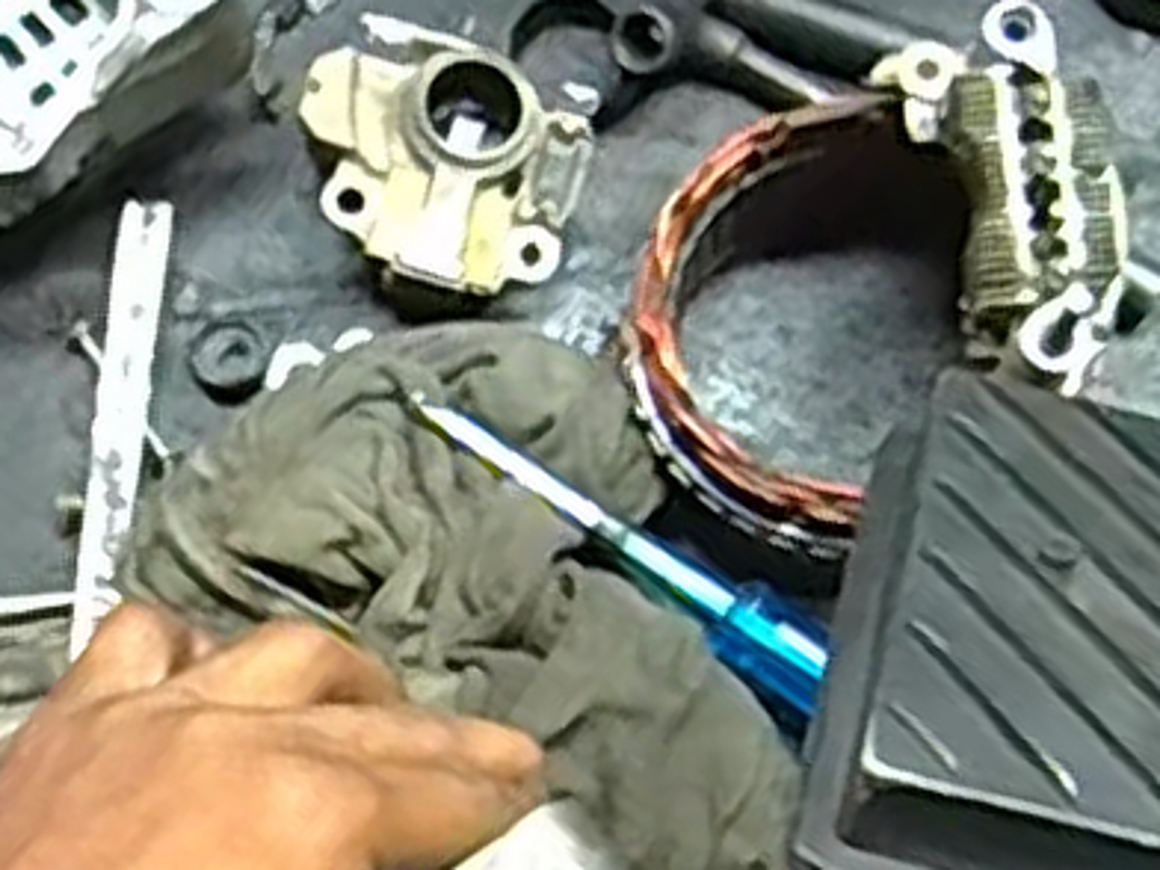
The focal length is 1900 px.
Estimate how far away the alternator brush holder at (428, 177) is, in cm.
51.2
